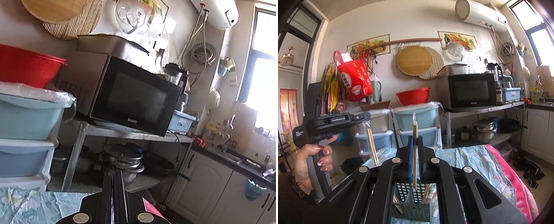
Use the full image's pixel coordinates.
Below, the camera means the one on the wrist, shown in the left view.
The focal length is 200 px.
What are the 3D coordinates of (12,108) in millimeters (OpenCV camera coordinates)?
(-356, -17, 486)

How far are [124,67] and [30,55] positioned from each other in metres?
0.36

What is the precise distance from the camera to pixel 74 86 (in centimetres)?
82.1

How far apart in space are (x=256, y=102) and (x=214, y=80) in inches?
23.36

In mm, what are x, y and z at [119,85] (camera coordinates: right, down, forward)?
(-71, -103, 763)

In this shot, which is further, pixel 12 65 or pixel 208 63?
pixel 208 63

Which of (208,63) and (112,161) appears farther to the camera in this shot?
(208,63)

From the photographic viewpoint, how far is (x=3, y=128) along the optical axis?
0.49m

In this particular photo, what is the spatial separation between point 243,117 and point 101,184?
1.62 meters

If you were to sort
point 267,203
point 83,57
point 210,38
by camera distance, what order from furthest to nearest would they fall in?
point 210,38 → point 267,203 → point 83,57

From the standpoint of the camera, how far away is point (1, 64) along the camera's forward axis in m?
0.51

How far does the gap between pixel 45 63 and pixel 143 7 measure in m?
0.86

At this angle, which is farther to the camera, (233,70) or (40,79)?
(233,70)

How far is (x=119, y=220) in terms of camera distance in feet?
0.25

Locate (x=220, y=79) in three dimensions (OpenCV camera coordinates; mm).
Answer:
(910, -374, 2023)

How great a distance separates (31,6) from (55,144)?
1.990ft

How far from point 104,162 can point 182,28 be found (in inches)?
55.61

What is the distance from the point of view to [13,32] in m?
0.69

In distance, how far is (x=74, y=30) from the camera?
910mm

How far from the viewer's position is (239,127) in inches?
74.31

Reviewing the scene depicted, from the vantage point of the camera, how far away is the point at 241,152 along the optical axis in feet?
6.05

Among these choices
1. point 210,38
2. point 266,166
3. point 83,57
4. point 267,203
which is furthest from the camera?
point 210,38

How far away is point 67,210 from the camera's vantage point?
1.595 ft
